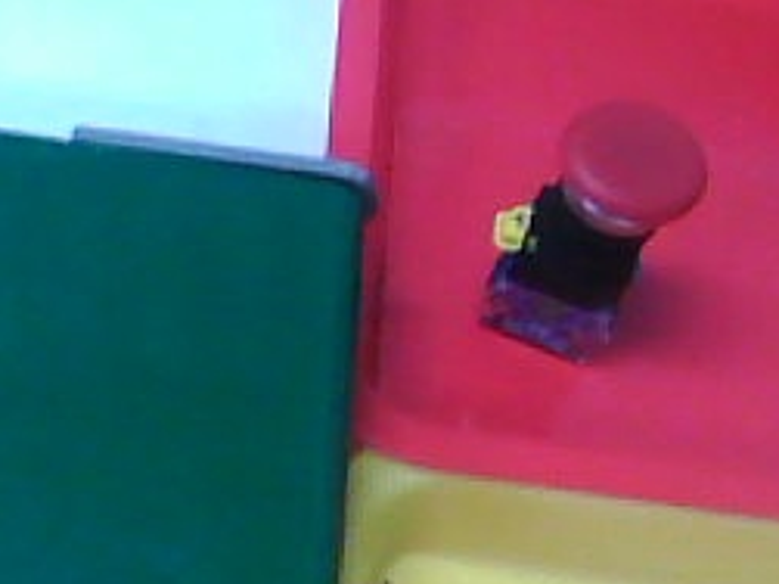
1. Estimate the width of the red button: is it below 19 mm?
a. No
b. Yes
a.
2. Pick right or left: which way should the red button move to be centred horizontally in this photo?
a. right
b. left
b.
